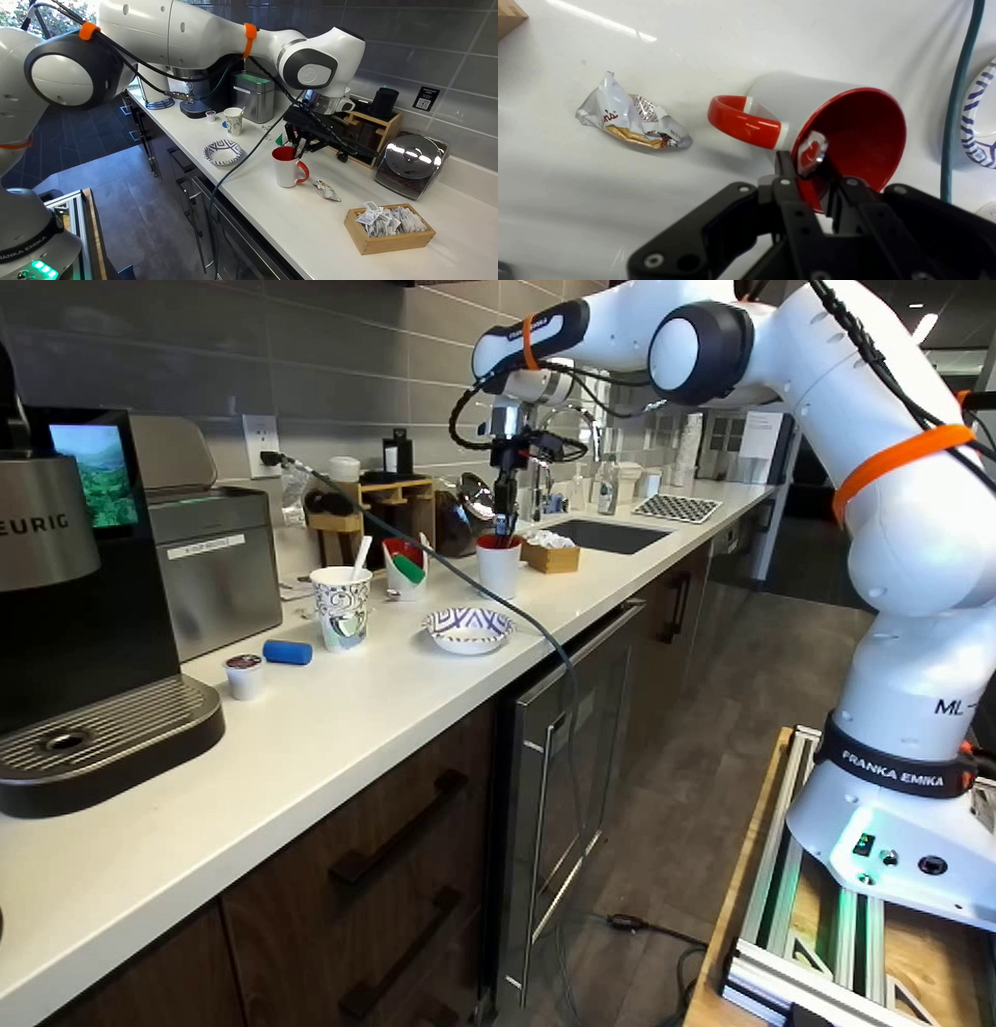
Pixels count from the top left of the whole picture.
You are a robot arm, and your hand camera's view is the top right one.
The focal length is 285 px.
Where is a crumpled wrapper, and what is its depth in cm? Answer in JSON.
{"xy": [630, 113], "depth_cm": 22.7}
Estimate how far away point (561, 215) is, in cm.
28.1
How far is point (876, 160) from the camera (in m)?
0.198
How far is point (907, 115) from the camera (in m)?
0.319
